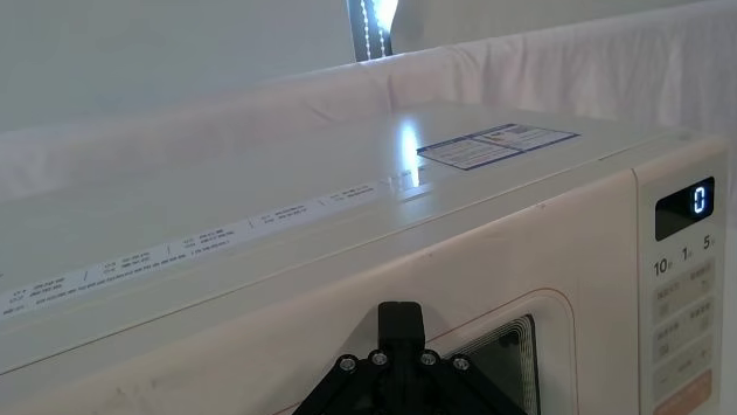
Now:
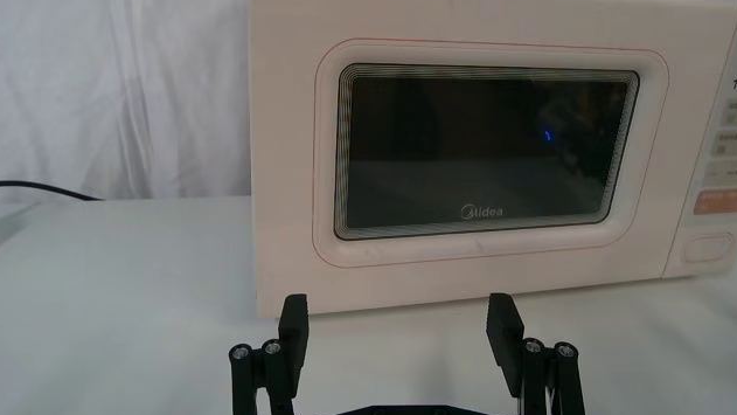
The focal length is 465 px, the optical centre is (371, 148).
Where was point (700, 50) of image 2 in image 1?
[603, 253]
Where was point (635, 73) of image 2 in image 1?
[526, 315]
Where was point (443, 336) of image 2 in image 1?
out of view
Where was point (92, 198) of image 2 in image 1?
out of view
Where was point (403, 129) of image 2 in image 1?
out of view
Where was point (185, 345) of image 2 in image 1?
out of view
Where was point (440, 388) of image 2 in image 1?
out of view
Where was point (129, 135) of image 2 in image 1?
out of view
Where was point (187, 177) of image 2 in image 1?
out of view
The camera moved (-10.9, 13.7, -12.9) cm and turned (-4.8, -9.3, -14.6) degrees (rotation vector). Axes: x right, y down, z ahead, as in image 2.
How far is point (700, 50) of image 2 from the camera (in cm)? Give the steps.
Same point in image 1: (603, 253)
Lens distortion: small
With the camera's turn undone = (603, 253) rotated by (4.8, 9.3, 14.6) degrees = (666, 290)
Parallax in y = 290 − 50 = 240 px
Pixels from centre = 290 − 148 = 142 px
Depth = (focal length × move down − pixels from centre × move ahead) / parallax = (465 × 13.7 − 142 × (-12.9)) / 240 = (6370.5 − (-1831.8)) / 240 = 8202.3 / 240 = 34.2 cm
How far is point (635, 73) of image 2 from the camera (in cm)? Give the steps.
Same point in image 1: (526, 315)
Lens distortion: small
With the camera's turn undone = (526, 315) rotated by (4.8, 9.3, 14.6) degrees = (563, 325)
Parallax in y = 325 − 73 = 252 px
Pixels from centre = 325 − 148 = 177 px
Depth = (focal length × move down − pixels from centre × move ahead) / parallax = (465 × 13.7 − 177 × (-12.9)) / 252 = (6370.5 − (-2283.3)) / 252 = 8653.8 / 252 = 34.3 cm
